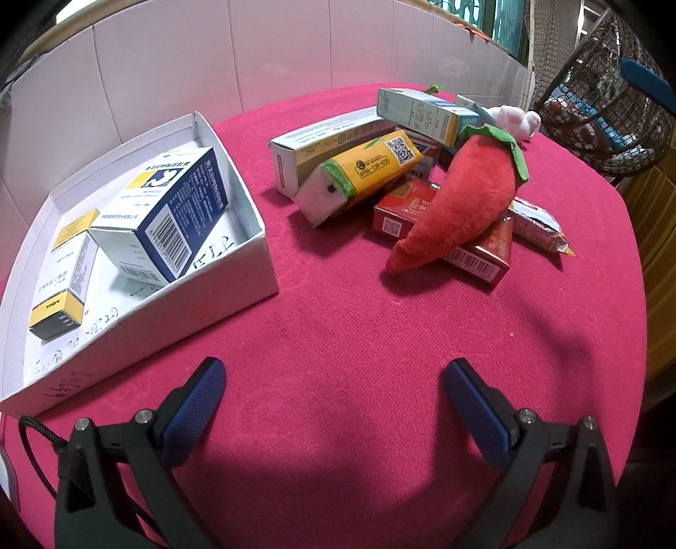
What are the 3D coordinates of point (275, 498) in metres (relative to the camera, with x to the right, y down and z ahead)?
(-0.025, 0.088, 0.078)

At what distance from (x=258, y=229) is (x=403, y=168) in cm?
9.2

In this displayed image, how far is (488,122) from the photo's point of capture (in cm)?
20.7

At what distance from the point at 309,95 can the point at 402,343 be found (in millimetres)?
465

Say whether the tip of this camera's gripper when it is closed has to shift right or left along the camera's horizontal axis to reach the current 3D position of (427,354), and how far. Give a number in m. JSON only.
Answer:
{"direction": "right", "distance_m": 0.044}

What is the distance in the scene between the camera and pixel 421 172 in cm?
17.6

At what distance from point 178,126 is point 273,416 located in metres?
0.356

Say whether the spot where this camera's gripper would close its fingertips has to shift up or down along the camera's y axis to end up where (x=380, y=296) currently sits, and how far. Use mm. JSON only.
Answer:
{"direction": "up", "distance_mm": 29}

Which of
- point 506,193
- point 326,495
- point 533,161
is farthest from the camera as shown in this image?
point 533,161

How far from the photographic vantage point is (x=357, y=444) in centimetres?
9.3

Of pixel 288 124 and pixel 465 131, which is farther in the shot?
pixel 288 124

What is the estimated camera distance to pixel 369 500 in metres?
0.078

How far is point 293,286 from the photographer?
0.139 m

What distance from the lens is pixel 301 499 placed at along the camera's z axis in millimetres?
78

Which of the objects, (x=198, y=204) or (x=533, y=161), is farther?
(x=533, y=161)

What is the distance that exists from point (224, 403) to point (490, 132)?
0.195m

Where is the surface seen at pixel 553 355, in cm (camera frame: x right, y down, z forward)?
(12.8, 4.2, 10.9)

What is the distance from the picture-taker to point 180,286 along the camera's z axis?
0.090 metres

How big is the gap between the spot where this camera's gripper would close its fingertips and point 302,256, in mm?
59

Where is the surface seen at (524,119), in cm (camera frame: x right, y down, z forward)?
(28.0, -24.4, 24.8)

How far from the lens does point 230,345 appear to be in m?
0.119

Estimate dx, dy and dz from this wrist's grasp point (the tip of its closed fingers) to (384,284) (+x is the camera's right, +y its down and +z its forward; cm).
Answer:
(2.7, -3.5, 0.9)

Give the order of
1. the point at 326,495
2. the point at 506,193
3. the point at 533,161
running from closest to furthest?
1. the point at 326,495
2. the point at 506,193
3. the point at 533,161

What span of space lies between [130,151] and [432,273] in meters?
0.381

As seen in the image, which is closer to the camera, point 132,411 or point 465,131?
point 132,411

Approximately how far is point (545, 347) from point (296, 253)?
0.531 ft

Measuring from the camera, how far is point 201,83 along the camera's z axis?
0.257 metres
